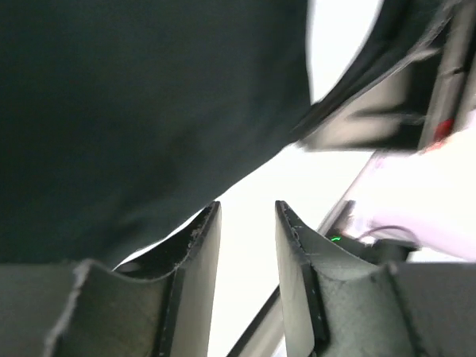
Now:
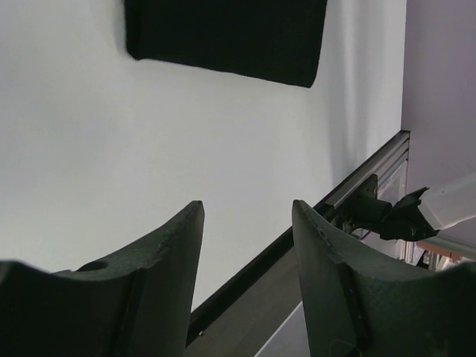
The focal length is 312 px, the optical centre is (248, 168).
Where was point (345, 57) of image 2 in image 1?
hidden
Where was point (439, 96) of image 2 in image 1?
hidden
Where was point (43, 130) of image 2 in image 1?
out of view
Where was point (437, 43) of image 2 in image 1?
hidden
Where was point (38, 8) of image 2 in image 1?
out of view
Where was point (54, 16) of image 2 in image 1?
out of view
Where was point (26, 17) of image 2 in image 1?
out of view
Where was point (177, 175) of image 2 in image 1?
out of view
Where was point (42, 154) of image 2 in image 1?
out of view
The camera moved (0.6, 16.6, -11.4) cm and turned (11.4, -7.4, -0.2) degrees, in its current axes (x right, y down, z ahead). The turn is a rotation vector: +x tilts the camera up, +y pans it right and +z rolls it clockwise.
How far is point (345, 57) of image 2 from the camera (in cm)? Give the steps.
In image 1: hidden, so can't triangulate
Estimated depth: about 49.3 cm
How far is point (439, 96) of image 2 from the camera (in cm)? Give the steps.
In image 1: hidden, so can't triangulate
Estimated depth: about 70.3 cm
